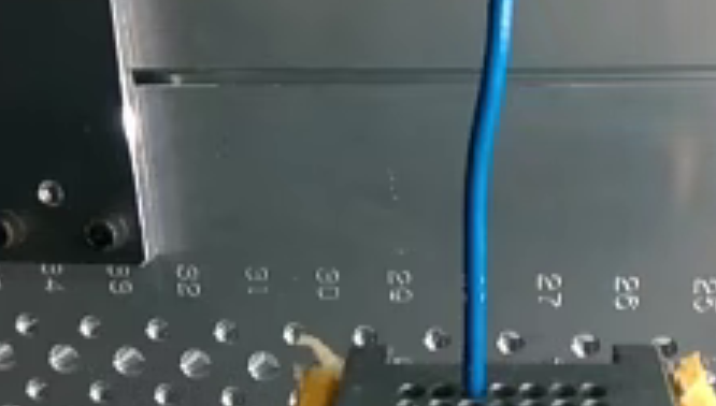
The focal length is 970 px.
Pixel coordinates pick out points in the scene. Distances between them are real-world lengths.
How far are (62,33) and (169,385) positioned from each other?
100mm

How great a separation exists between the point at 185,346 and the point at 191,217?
0.125 feet

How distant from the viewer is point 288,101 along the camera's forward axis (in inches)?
10.03

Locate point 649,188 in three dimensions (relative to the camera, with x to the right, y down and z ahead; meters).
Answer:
(0.072, -0.004, 0.233)

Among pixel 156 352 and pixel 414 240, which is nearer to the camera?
pixel 414 240

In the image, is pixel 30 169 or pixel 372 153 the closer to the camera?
pixel 372 153

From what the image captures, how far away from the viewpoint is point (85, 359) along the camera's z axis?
0.953 ft

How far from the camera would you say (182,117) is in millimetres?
264

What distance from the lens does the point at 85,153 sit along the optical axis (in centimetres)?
26.9

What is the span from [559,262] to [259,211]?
0.081 m

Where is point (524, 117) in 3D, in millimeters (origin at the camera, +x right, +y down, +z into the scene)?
(41, -21, 238)

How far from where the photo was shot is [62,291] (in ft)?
0.941

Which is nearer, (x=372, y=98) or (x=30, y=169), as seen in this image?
(x=372, y=98)

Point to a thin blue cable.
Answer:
(491, 91)

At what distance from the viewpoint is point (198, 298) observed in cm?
27.6

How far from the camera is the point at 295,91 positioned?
0.254 meters

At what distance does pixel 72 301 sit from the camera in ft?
0.941

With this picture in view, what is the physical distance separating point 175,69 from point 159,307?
67 mm
